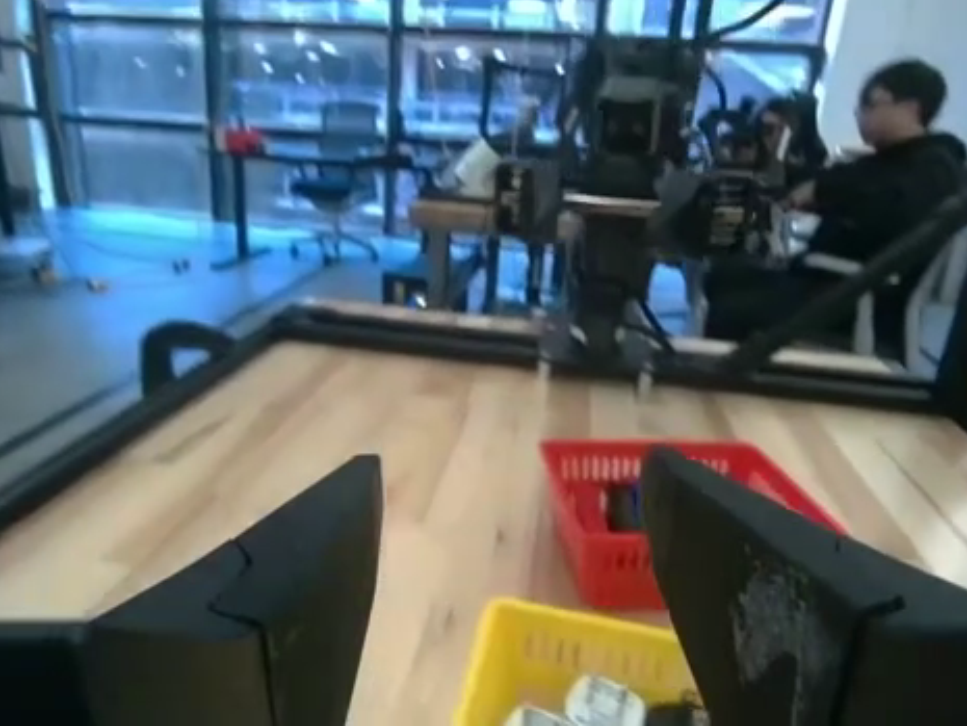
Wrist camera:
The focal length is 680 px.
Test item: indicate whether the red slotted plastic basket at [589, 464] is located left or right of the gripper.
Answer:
right
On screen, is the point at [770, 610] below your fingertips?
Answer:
yes
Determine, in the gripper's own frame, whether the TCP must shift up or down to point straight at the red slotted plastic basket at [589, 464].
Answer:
down
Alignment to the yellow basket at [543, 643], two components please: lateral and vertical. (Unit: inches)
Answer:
1.0 to the right; 6.2 down
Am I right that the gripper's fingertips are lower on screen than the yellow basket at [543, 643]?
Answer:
no
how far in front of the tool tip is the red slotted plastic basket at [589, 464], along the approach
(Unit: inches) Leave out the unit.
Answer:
12.0
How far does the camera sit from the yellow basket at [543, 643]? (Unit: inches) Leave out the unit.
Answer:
11.4
